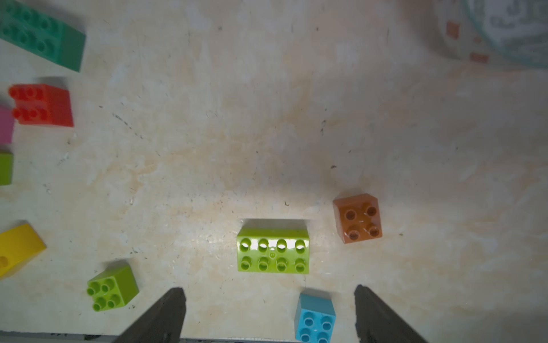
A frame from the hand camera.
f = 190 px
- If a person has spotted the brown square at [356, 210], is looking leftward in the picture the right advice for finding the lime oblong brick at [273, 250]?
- Yes.
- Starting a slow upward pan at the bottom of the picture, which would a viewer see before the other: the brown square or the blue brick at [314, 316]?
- The blue brick.
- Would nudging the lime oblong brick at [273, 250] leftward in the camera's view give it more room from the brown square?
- Yes.
